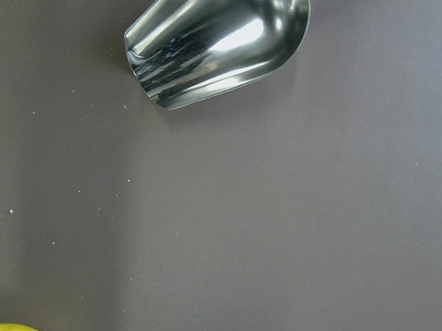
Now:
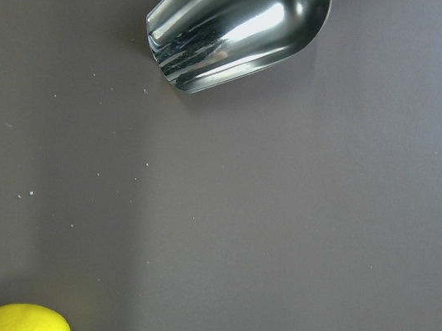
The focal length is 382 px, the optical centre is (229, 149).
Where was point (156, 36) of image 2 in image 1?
[137, 51]
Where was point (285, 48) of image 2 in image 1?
[265, 63]
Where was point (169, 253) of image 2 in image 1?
[153, 269]
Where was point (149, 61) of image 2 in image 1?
[129, 77]
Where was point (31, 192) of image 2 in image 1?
[11, 211]
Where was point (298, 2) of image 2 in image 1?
[277, 17]
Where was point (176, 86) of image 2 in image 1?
[156, 102]
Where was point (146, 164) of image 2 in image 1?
[128, 180]
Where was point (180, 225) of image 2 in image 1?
[163, 241]
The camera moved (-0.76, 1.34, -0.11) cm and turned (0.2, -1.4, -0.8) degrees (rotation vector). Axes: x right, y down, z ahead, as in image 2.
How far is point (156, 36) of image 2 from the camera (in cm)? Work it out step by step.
Same point in image 1: (137, 51)
Lens distortion: small
Corrected for the turn = (137, 51) rotated by (-0.2, 1.4, 0.8) degrees = (148, 52)
Parallax in y = 52 - 36 = 16 px
Pixels from centre = 52 - 149 = -97 px
Depth = (focal length · move down - pixels from centre · move ahead) / parallax = (382 · 1.34 - (-97) · (-0.11)) / 16 = (511.88 - 10.67) / 16 = 501.21 / 16 = 31.3 cm
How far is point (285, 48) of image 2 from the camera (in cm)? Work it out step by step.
Same point in image 1: (265, 63)
Lens distortion: small
Corrected for the turn = (265, 63) rotated by (-0.2, 1.4, 0.8) degrees = (276, 65)
Parallax in y = 65 - 48 = 17 px
Pixels from centre = 65 - 149 = -84 px
Depth = (focal length · move down - pixels from centre · move ahead) / parallax = (382 · 1.34 - (-84) · (-0.11)) / 17 = (511.88 - 9.24) / 17 = 502.64 / 17 = 29.6 cm
